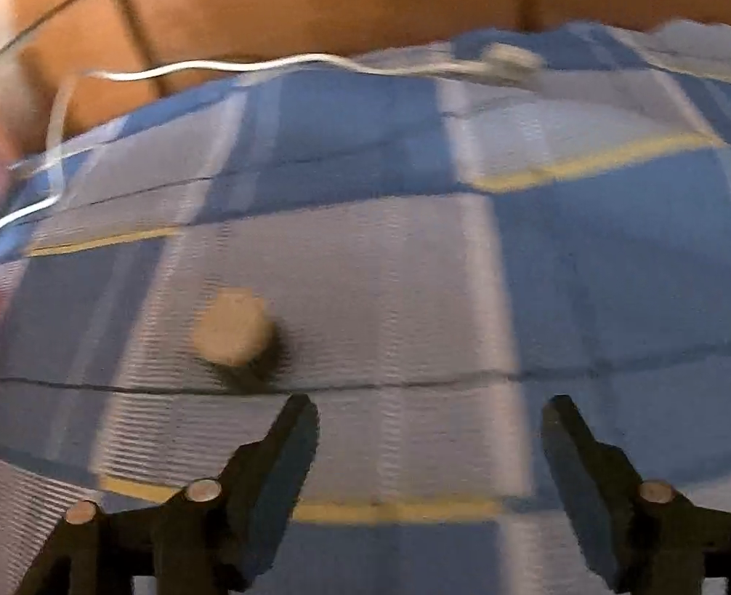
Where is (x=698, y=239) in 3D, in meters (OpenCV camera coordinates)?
(0.144, -0.024, 0.154)

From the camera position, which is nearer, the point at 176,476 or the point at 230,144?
the point at 176,476

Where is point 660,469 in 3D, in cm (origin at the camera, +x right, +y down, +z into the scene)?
(9.0, 5.6, 11.1)

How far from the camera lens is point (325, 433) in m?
0.150

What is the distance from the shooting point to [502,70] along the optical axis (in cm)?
25.3

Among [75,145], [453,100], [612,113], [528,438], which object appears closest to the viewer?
[528,438]

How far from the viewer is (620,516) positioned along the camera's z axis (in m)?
0.062

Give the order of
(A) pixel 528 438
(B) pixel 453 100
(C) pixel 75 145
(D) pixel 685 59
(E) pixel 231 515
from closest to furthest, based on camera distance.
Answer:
(E) pixel 231 515 < (A) pixel 528 438 < (B) pixel 453 100 < (D) pixel 685 59 < (C) pixel 75 145

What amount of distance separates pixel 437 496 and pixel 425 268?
94mm

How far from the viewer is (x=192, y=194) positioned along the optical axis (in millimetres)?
268

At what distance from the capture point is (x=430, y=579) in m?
0.111

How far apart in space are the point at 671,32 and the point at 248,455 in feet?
1.491

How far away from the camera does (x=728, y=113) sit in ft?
0.681

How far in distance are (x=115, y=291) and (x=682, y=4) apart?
0.523 meters

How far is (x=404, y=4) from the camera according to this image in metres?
0.333

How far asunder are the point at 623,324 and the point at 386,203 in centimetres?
12.5

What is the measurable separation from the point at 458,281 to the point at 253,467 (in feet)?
0.385

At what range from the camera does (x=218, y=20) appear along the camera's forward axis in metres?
0.351

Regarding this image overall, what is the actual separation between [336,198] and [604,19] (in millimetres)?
321

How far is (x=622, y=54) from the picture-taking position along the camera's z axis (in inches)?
10.75

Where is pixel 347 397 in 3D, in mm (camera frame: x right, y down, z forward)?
(-7, 36, 157)

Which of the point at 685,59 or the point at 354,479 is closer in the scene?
the point at 354,479

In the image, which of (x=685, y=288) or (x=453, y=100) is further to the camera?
(x=453, y=100)
